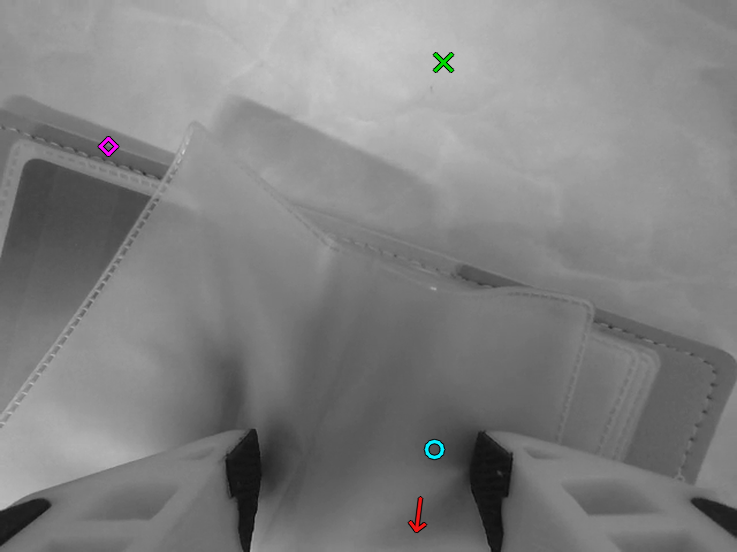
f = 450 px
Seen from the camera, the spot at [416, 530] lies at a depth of 0.093 meters.
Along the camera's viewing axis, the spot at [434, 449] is 0.091 meters out.
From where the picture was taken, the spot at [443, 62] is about 0.089 meters away.
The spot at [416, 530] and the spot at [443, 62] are 0.095 meters apart.
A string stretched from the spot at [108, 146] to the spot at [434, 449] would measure 0.093 meters.
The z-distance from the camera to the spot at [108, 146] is 0.095 meters.
